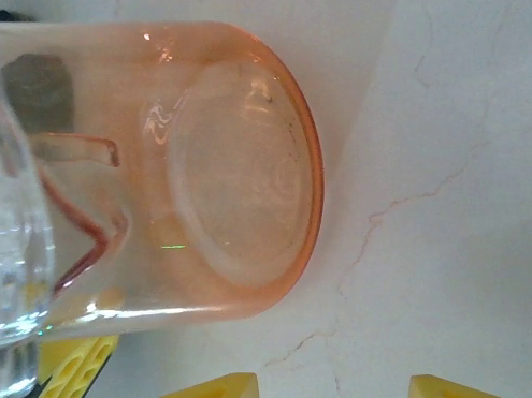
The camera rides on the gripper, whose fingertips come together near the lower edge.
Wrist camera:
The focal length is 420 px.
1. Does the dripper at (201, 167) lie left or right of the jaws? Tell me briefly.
Measured against the claw, the dripper at (201, 167) lies left.
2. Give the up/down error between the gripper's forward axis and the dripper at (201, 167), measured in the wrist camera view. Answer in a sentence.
Measured in the wrist cam image, the dripper at (201, 167)'s vertical distance from the end effector's aim line is 2.4 centimeters up.
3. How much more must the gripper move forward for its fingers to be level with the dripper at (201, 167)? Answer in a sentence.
The approach-axis offset between the TCP and the dripper at (201, 167) is 9.2 centimeters.
